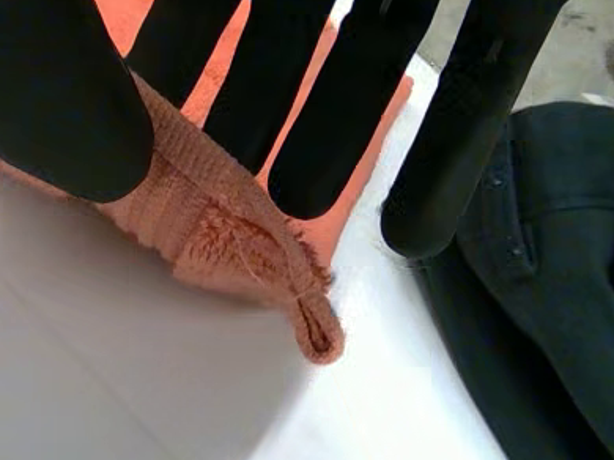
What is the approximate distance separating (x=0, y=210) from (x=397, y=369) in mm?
136

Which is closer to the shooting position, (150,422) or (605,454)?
(150,422)

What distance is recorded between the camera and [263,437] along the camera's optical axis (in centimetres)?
16.2

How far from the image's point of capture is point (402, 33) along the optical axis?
13.0 centimetres

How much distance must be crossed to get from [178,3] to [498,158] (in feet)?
0.44

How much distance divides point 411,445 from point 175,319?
8.6 cm

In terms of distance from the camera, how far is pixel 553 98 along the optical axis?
62.1 cm

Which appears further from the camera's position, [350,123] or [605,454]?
[605,454]

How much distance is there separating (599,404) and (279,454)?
0.10 m

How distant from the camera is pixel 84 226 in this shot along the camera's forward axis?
16.1 centimetres

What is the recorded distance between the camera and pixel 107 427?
137 mm

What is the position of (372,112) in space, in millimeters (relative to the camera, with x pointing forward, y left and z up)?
(131, -13, 24)

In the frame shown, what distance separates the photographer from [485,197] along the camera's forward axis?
226 mm

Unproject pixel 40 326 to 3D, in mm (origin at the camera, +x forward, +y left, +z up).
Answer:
(139, 62, -23)

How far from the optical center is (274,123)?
135 mm

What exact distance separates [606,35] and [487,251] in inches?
17.65

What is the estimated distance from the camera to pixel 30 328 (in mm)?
137

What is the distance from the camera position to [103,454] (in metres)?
0.13

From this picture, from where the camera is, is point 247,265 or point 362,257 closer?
point 247,265

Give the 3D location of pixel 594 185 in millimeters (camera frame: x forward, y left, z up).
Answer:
(218, -94, 15)

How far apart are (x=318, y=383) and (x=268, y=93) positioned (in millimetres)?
92
